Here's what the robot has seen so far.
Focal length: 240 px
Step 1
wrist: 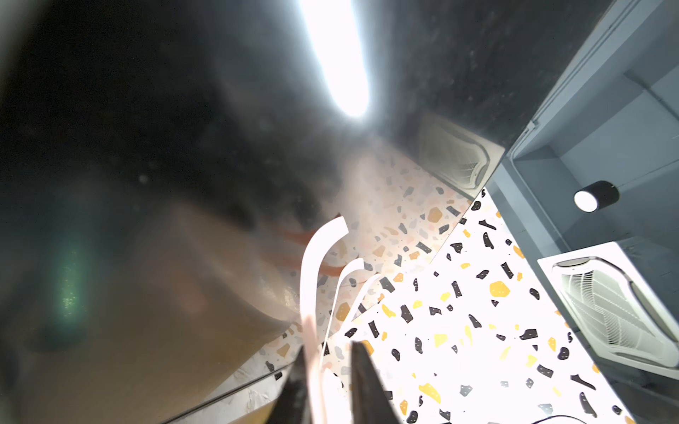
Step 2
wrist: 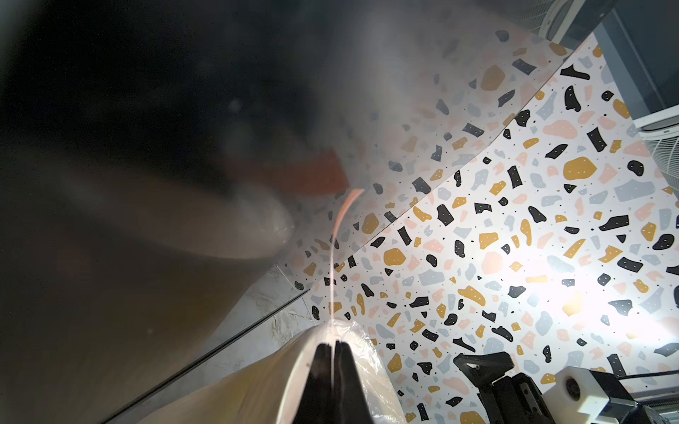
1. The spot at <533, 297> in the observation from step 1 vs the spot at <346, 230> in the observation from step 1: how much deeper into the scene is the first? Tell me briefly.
Roughly 664 mm farther from the camera.
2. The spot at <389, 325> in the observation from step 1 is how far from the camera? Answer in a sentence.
I'd say 845 mm.
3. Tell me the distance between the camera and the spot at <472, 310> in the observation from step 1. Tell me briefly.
804 mm or so.
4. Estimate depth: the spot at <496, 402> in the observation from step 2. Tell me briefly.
About 326 mm from the camera.
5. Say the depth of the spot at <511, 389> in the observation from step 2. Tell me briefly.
Close to 322 mm.
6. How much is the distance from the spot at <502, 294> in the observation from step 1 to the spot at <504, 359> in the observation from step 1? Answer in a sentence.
I'd say 187 mm.
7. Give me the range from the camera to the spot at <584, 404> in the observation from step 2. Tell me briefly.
Looks like 239 mm.
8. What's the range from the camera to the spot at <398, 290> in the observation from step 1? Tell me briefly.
Close to 869 mm.
